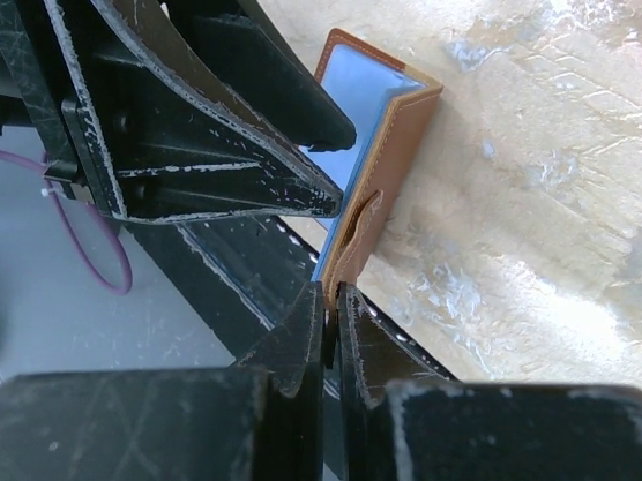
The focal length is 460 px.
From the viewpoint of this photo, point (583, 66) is 18.6 cm away.
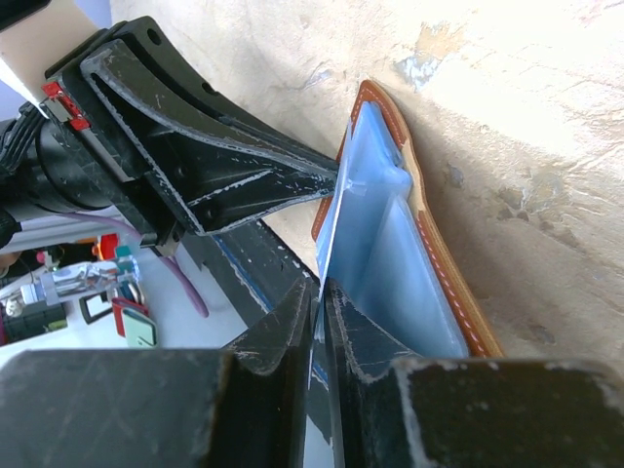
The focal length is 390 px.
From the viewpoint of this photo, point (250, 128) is 18.9 cm away.
